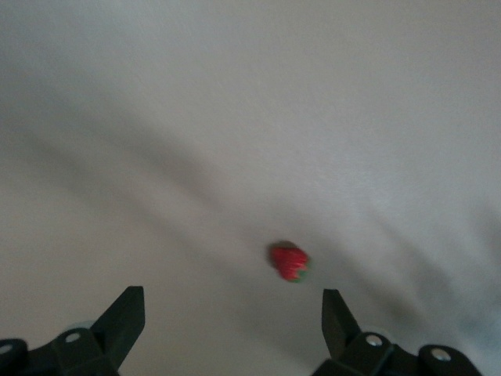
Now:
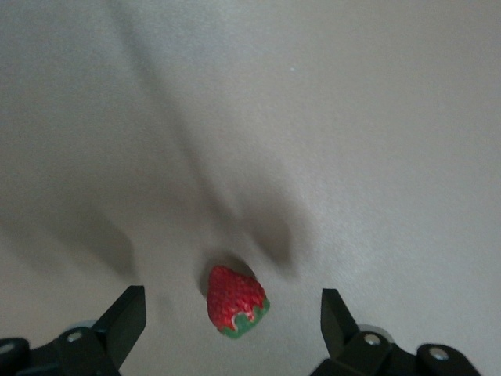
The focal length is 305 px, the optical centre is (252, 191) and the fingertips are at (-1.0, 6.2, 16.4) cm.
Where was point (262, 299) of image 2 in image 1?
[306, 257]
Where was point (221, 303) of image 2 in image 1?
[283, 267]
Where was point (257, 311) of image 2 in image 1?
[306, 264]
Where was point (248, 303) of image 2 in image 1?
[299, 262]
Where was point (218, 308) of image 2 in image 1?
[282, 270]
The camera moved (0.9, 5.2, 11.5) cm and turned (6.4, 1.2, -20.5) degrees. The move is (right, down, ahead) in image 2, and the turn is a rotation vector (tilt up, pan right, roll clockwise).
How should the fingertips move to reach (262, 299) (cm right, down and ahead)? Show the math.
Match in image 1: (306, 257)
Lens distortion: small, but the shift is too small to rely on once the turn is undone
Depth ~ 16.0 cm
Right of the camera = (x - centre x) * depth / focal length = (262 - 252) * 16.0 / 305 = 0.5 cm
Down from the camera = (y - centre y) * depth / focal length = (299 - 191) * 16.0 / 305 = 5.7 cm
From the fingertips = (right, down, depth) - fingertips = (0.5, 5.7, 16.0) - (-1.0, 6.2, 16.4) = (1.5, -0.5, -0.4) cm
Would closing now pinch that exact spot? yes
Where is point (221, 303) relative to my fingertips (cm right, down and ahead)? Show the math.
Match in image 1: (283, 267)
Lens distortion: small, but the shift is too small to rely on once the turn is undone
Depth ~ 15.5 cm
Right of the camera = (x - centre x) * depth / focal length = (221 - 252) * 15.5 / 305 = -1.6 cm
Down from the camera = (y - centre y) * depth / focal length = (303 - 191) * 15.5 / 305 = 5.7 cm
From the fingertips = (right, down, depth) - fingertips = (-1.6, 5.7, 15.5) - (-1.0, 6.2, 16.4) = (-0.6, -0.5, -0.9) cm
Would closing now pinch that exact spot? yes
